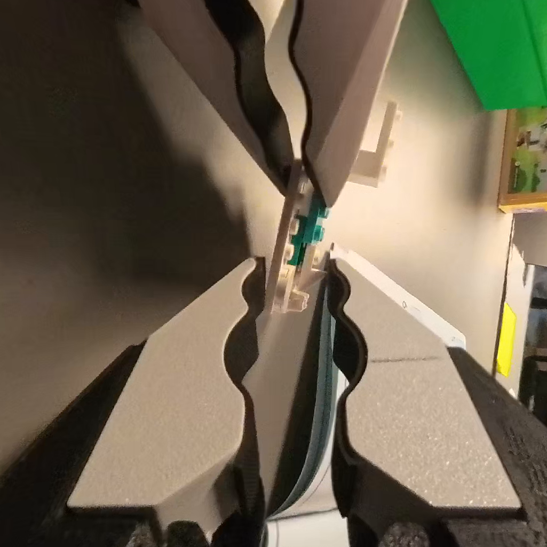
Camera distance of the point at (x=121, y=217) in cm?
Around 12.1 cm.
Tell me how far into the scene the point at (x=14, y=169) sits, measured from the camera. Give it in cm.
Around 10.1 cm.
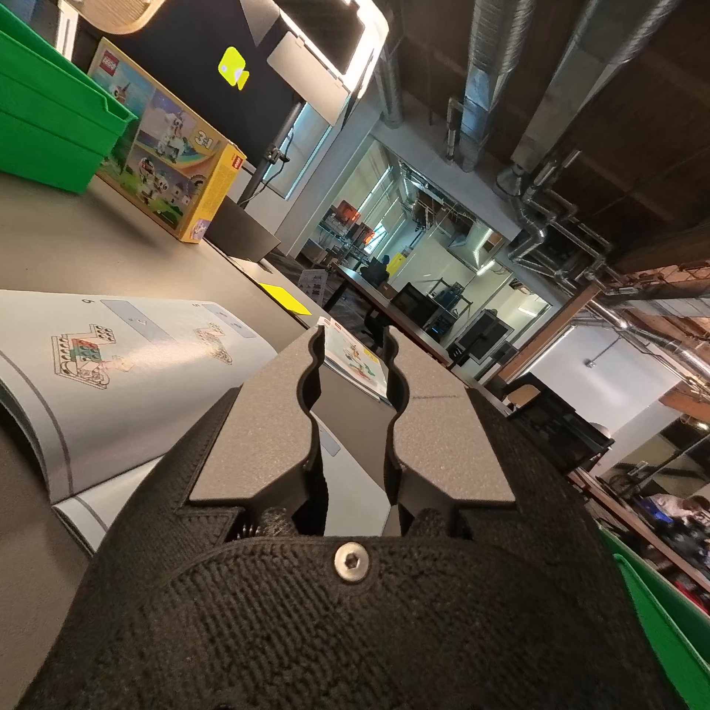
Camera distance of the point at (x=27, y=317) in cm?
Around 14.8 cm.
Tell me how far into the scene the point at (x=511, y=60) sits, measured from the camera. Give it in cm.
Around 242.3 cm.
